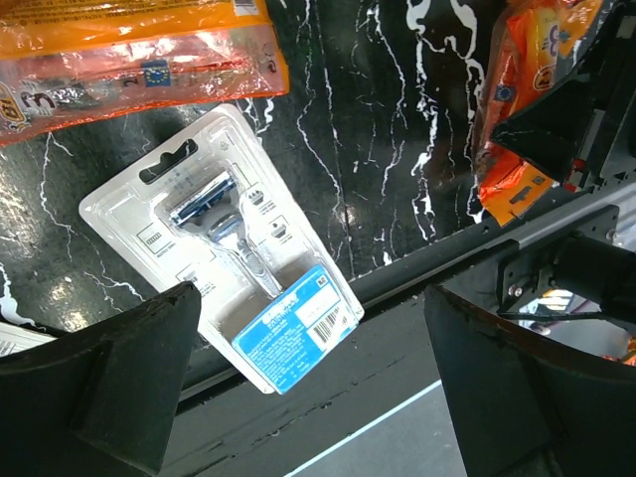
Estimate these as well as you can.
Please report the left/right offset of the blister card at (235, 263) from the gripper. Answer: For the blister card at (235, 263): 5.4 centimetres left.
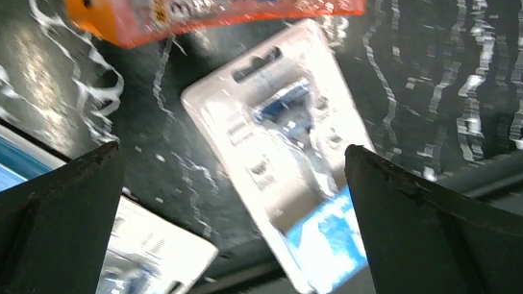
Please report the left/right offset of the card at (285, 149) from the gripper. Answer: For the card at (285, 149): 3.1 centimetres right.
